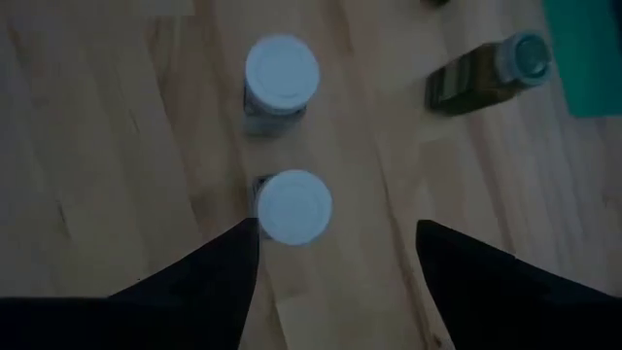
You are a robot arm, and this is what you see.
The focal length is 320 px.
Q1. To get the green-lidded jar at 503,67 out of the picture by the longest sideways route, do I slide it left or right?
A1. left

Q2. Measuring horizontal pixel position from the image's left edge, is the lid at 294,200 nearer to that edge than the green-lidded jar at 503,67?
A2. yes

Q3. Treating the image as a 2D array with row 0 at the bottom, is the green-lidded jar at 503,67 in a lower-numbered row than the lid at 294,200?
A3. no

